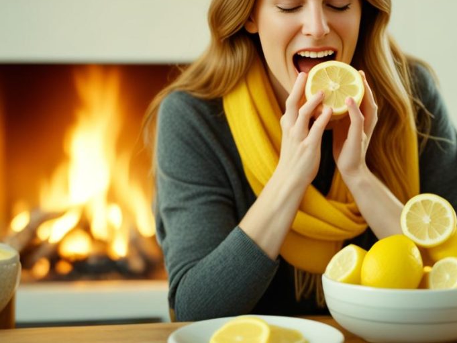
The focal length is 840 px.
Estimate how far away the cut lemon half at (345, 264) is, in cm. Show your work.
Opposite edges: (351, 244), (343, 283)
True size ≈ 4.8 cm
Size in the image = sqrt((351 - 343)^2 + (283 - 244)^2) = 40 px
Depth = focal length * true size / size in the image = 840 * 4.8 / 40 = 100.8 cm
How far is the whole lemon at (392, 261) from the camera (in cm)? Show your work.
Opposite edges: (361, 266), (423, 266)
True size ≈ 7.2 cm
Size in the image = 423 - 361 = 62 px
Depth = focal length * true size / size in the image = 840 * 7.2 / 62 = 97.5 cm
